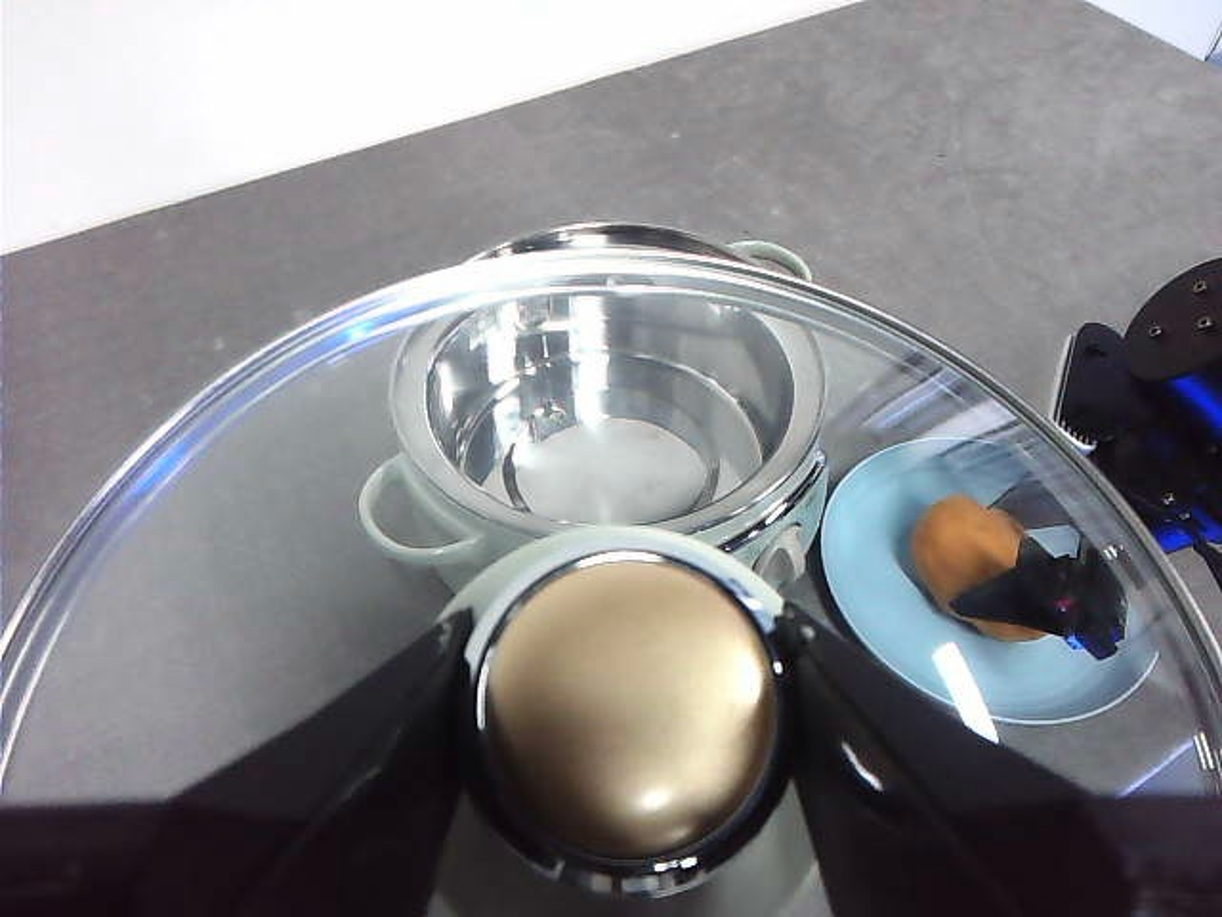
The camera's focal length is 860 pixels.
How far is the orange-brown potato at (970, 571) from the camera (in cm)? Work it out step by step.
Real span ≈ 5.5 cm
Opposite edges: (923, 582), (1014, 562)
Apparent span = √((1014 - 923)² + (582 - 562)²) = 93 px
Distance = focal length × real span / apparent span = 860 × 5.5 / 93 = 50.9 cm
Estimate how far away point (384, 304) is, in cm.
18.0
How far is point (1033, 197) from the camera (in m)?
0.778
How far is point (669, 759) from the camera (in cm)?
10.1
